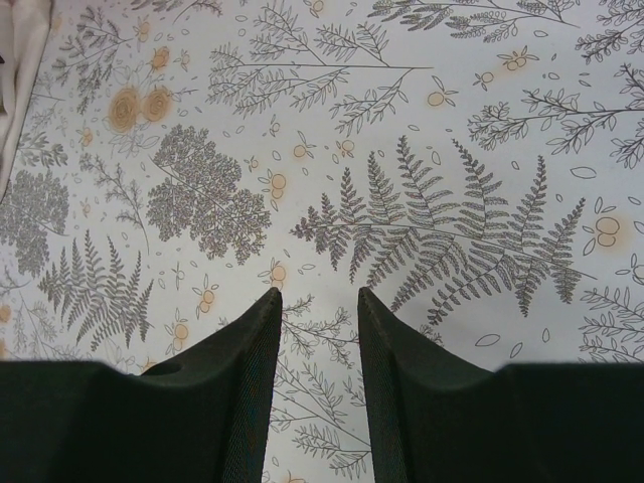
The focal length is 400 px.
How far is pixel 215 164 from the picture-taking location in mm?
285

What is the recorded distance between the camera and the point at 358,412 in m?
0.224

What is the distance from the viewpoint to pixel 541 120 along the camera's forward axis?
0.193 m

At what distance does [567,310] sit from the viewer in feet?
0.598

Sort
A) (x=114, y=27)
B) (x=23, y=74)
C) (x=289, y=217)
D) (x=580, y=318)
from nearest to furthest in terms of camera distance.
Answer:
(x=580, y=318)
(x=289, y=217)
(x=114, y=27)
(x=23, y=74)

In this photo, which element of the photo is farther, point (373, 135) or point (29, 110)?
point (29, 110)

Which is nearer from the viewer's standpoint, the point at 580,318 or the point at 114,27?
the point at 580,318

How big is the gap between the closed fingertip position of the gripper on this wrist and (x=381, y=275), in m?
0.082

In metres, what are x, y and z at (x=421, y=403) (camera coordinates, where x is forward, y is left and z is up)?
(0.052, -0.013, -0.021)

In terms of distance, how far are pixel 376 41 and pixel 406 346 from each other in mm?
206

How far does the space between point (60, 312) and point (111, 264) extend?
81 mm

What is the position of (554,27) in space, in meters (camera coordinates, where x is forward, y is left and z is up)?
(0.193, -0.115, 0.108)

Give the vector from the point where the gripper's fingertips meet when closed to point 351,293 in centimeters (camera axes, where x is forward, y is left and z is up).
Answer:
(8.2, -1.8, -0.8)

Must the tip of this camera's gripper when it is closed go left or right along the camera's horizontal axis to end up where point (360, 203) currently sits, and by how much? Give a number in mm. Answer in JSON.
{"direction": "right", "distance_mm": 24}

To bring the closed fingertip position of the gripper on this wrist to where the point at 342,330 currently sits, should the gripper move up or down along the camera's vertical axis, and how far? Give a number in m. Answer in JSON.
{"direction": "down", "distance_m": 0.030}

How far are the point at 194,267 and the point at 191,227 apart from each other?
0.029m

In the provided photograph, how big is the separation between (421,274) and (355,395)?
79mm

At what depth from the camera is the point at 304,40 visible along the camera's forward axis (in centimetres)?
25.9

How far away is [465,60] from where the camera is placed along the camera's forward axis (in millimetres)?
211

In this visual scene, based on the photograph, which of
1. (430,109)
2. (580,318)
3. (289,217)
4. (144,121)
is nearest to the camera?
(580,318)

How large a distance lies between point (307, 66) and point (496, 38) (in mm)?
113

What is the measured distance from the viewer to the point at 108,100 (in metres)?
0.348

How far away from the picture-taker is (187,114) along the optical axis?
0.302 meters

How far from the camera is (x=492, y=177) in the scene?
0.201 meters

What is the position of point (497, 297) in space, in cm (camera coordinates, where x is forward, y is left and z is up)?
(19.6, -8.7, -2.6)

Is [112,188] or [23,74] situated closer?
[112,188]

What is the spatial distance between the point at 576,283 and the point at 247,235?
0.191m
